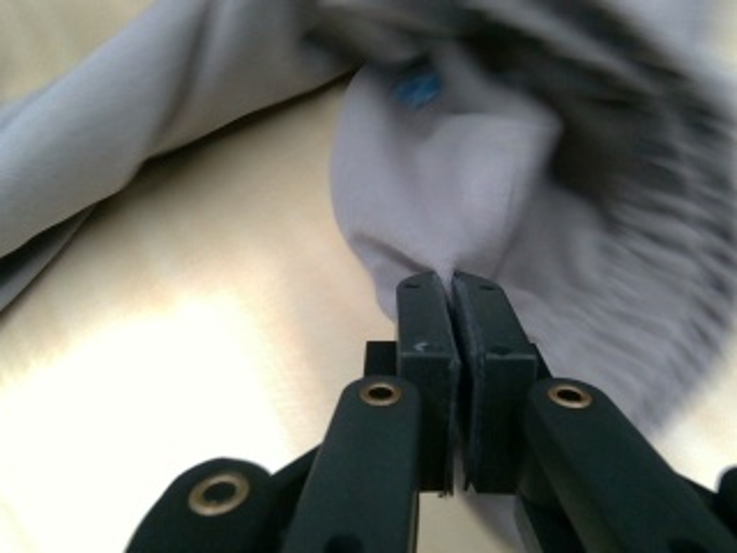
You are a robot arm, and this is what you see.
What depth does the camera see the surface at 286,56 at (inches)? 7.2 in
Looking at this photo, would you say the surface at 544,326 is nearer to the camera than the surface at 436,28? yes
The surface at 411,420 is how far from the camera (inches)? 2.5 in
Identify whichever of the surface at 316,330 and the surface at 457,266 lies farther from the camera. the surface at 316,330
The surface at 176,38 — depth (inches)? 6.0 in
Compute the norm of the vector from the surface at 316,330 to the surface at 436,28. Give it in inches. 4.3 in
